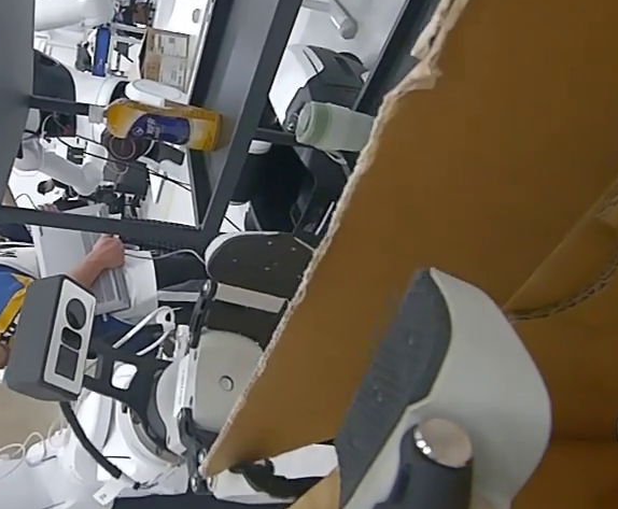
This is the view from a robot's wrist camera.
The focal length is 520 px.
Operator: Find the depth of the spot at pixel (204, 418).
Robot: 27.2 cm
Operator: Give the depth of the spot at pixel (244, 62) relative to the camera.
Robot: 68.5 cm
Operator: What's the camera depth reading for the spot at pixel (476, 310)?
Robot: 9.7 cm
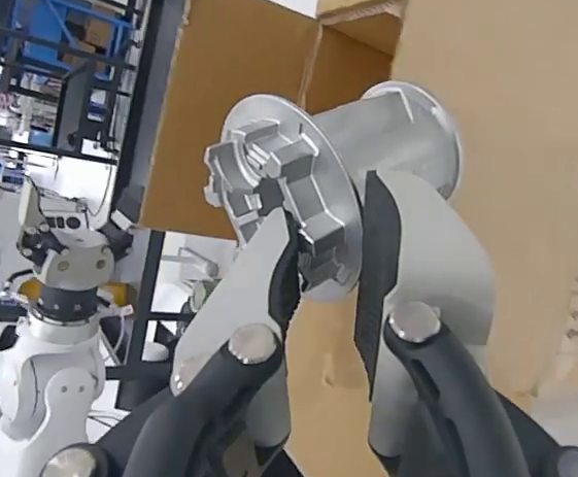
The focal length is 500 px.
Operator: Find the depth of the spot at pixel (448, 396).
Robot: 7.6 cm
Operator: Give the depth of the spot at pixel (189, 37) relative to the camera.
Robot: 40.0 cm
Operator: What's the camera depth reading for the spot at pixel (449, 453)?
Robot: 7.2 cm
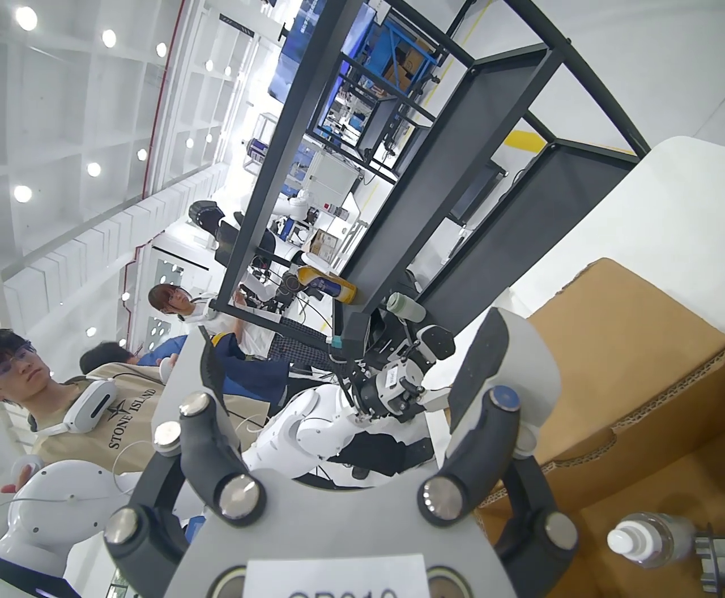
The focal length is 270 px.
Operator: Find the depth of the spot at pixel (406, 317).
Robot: 103.5 cm
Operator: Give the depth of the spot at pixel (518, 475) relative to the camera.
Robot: 7.7 cm
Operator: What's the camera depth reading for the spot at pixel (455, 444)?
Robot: 7.6 cm
